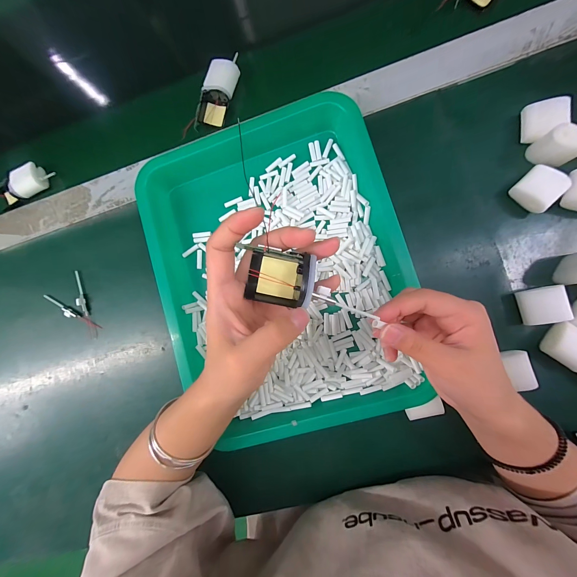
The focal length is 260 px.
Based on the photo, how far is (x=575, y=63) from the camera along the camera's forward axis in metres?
0.27

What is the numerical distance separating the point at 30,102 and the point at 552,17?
3.486 ft

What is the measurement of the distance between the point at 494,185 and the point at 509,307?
0.13 m

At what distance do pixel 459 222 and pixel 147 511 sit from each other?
397 mm

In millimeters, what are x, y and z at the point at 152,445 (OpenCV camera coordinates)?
(-114, 132, 216)

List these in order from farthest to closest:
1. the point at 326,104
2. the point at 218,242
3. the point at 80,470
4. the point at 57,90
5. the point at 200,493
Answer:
1. the point at 57,90
2. the point at 80,470
3. the point at 326,104
4. the point at 200,493
5. the point at 218,242

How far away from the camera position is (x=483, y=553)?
17.5 cm

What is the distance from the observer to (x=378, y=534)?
198 mm

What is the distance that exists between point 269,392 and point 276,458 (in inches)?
3.05

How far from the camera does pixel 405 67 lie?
28.9 cm

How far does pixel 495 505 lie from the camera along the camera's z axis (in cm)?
19.8

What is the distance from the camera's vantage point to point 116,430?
317 millimetres

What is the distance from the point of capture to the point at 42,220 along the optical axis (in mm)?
348

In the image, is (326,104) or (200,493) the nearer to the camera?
(200,493)

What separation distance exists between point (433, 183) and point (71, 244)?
44.6cm

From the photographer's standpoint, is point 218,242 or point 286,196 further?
point 286,196

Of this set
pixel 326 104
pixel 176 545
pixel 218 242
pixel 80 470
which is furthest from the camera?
pixel 80 470

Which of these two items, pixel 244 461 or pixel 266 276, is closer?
pixel 266 276

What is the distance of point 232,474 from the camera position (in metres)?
0.29

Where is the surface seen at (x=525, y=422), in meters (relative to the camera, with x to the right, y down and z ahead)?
(0.170, 0.096, 0.183)

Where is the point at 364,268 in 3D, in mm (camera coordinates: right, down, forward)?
(82, -22, 279)

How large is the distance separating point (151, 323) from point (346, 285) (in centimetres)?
24.3

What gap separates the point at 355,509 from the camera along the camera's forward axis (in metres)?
0.23
